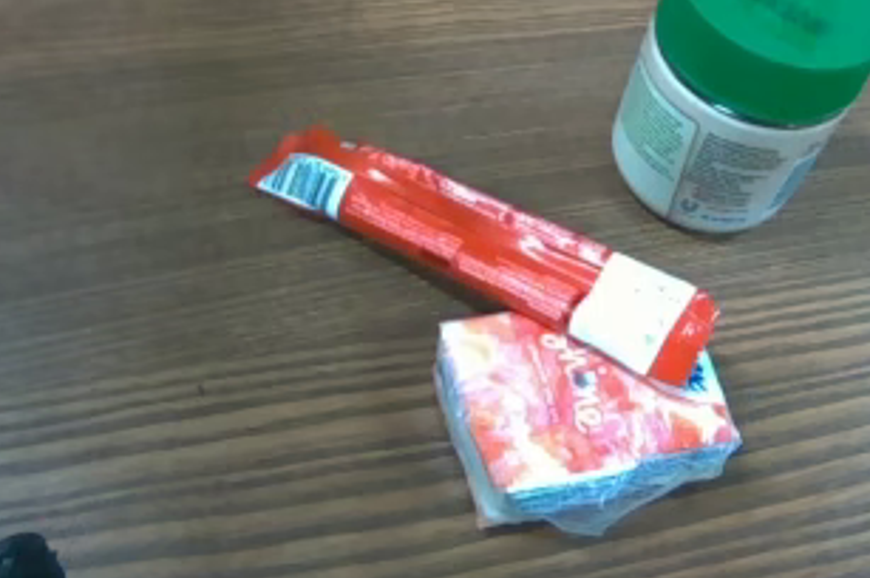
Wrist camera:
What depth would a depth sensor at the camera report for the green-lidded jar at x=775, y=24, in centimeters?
25.5
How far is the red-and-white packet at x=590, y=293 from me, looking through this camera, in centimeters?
25.1
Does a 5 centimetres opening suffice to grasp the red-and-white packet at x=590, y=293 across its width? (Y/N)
Y
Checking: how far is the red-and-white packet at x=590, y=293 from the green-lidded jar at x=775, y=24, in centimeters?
9.0
